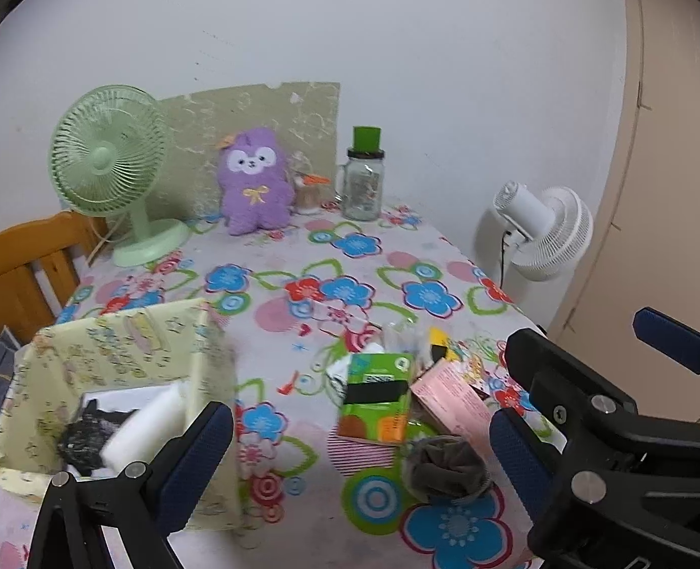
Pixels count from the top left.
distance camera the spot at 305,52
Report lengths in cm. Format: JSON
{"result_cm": 50.7}
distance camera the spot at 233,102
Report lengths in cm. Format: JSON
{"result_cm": 52.9}
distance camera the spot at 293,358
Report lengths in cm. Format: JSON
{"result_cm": 30.6}
